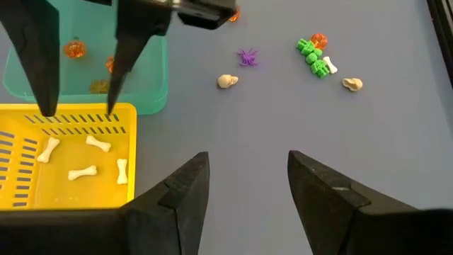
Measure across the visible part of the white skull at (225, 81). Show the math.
Actual size ≈ 2.4 cm
Edges: (217, 81), (237, 81)
Size in pixels = 237 - 217 = 20 px
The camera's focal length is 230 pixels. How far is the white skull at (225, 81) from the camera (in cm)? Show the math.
Depth = focal length * actual size / size in pixels = 230 * 2.4 / 20 = 27.6 cm
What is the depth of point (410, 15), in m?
0.366
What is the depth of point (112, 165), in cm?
23.1
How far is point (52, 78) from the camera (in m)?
0.136
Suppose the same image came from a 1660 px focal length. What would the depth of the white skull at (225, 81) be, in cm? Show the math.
Depth = focal length * actual size / size in pixels = 1660 * 2.4 / 20 = 199.2 cm
